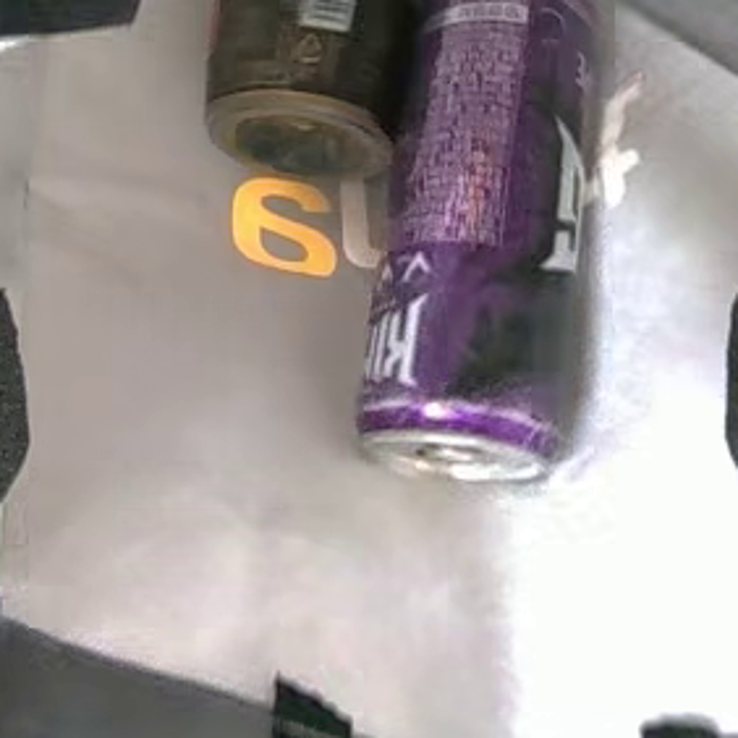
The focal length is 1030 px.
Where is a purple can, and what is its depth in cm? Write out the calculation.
Location: (485, 213)
Edges: (387, 205), (592, 230)
Span in the image = sqrt((592 - 387)**2 + (230 - 205)**2) = 207 px
Physical span ~ 6.0 cm
Depth = focal length * physical span / span in the image = 1030 * 6.0 / 207 = 29.9 cm
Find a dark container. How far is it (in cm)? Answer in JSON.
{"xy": [299, 56], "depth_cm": 31.2}
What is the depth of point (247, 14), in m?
0.32
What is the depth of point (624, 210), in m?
0.31
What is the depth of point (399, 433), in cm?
27.0
